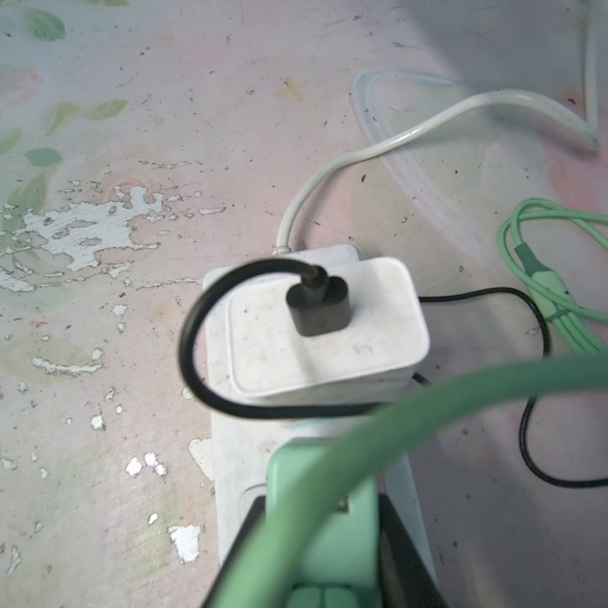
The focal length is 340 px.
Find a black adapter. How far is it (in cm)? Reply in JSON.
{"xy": [316, 298], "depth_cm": 7.9}
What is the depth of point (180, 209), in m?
0.21
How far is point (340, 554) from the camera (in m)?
0.07
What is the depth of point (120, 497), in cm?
16.4
